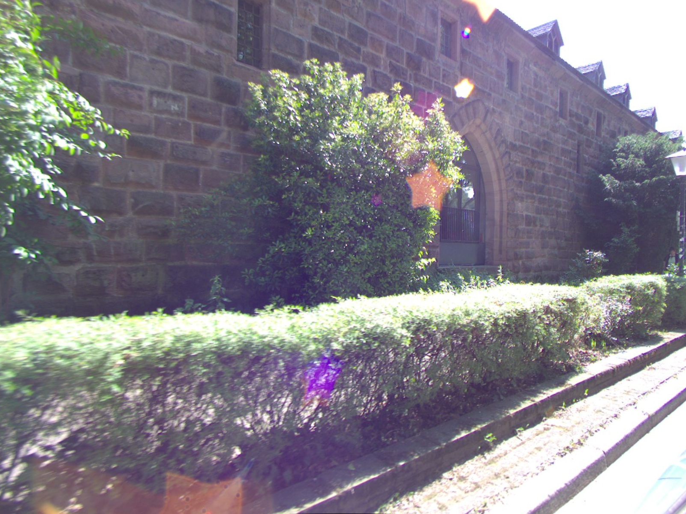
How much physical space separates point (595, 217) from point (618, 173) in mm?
3266

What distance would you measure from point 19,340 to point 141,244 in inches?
80.5

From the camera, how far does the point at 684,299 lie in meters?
7.17

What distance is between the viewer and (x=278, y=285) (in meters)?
7.25

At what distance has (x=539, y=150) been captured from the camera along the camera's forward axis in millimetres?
15898

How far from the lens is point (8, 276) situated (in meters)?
5.78

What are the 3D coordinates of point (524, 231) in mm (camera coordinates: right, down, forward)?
(6504, -896, 15279)

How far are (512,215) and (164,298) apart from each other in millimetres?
11917

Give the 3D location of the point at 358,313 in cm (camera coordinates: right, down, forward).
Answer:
(31, 108, 849)

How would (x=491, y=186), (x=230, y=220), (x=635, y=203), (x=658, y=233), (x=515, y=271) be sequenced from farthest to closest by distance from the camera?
(x=658, y=233) > (x=635, y=203) > (x=491, y=186) > (x=515, y=271) > (x=230, y=220)

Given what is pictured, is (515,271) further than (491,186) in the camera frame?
No

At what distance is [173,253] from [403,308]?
4.16 metres

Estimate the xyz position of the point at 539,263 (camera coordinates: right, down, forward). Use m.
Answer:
(7.52, 0.25, 16.28)

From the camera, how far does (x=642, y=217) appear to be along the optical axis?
18.9m

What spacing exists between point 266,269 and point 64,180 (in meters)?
3.21

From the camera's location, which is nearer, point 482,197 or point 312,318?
point 312,318

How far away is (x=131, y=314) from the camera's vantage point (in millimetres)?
6839

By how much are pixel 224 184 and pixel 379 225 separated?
9.47ft

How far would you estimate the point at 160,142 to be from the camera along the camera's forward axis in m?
7.07

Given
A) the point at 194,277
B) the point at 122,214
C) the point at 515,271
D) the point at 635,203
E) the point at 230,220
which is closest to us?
the point at 122,214

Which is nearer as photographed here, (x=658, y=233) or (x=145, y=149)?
(x=145, y=149)

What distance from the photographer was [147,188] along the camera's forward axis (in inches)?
275

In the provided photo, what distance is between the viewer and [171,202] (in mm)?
7210
